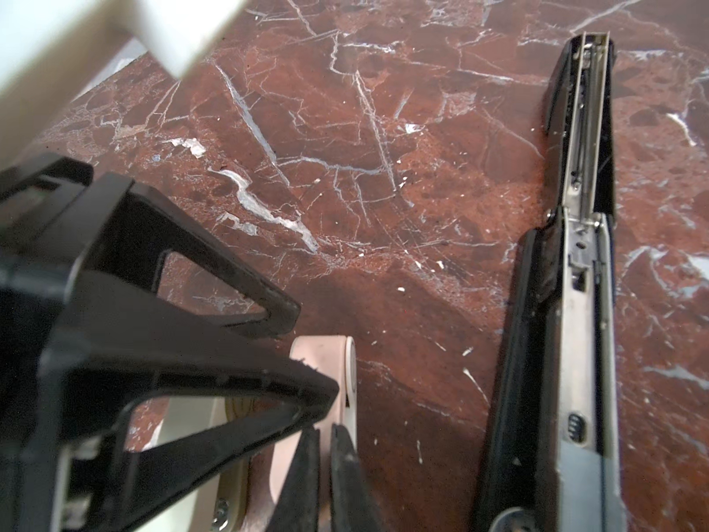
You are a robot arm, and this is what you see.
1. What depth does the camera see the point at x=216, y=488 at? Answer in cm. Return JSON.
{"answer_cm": 10.7}
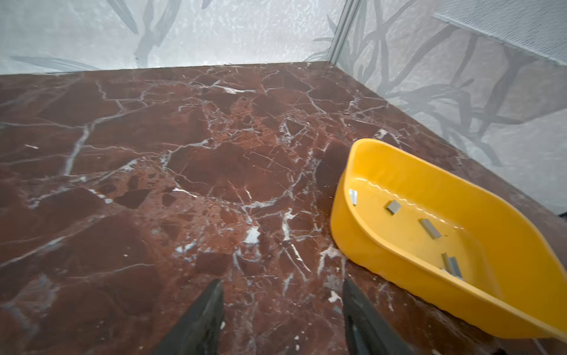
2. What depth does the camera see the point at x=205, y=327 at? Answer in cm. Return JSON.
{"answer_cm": 7.5}
